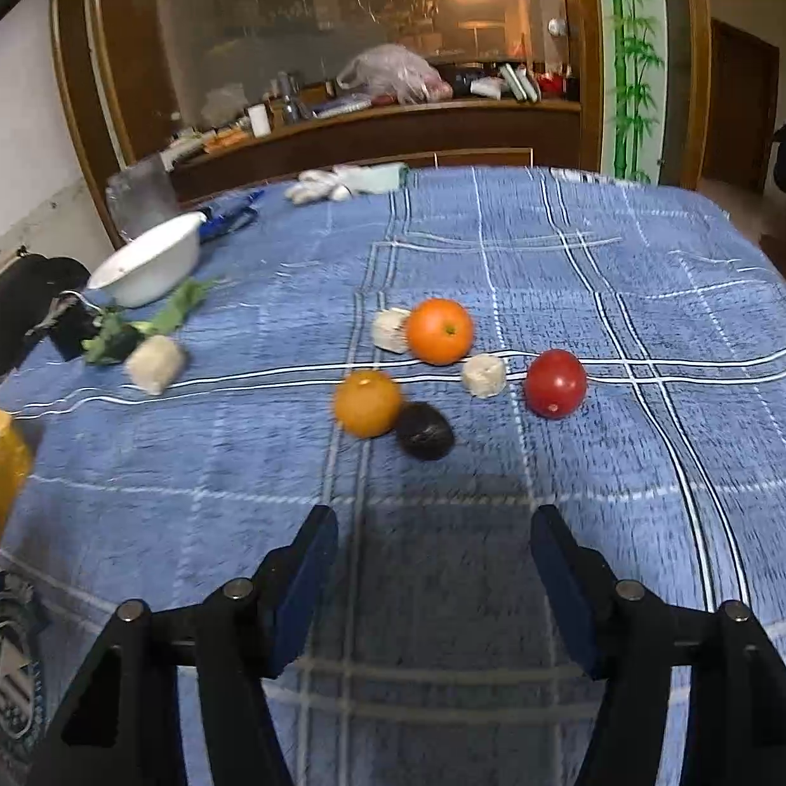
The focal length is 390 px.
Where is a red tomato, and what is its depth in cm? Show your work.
Position in the image: (555, 384)
Edges: (555, 348), (555, 419)
Apparent size = 419 - 348 = 71 px
Real size: about 3.2 cm
Depth = focal length * real size / apparent size = 390 * 3.2 / 71 = 17.6 cm
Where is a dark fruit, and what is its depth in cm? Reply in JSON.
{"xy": [425, 432], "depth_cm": 16.3}
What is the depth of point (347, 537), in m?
0.151
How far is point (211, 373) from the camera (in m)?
0.227
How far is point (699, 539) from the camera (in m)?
0.129
